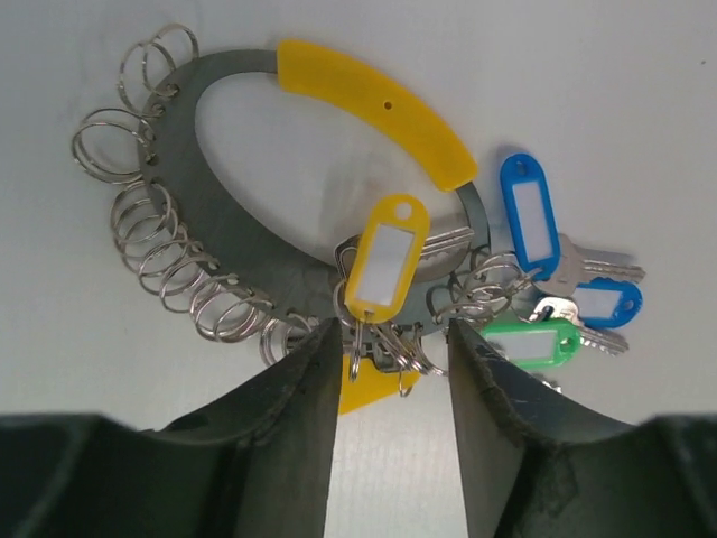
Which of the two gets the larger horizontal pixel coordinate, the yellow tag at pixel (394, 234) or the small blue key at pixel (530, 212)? the small blue key
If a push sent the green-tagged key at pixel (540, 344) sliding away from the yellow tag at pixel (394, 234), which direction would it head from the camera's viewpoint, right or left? right
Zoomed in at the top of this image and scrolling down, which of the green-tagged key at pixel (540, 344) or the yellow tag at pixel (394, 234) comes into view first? the yellow tag
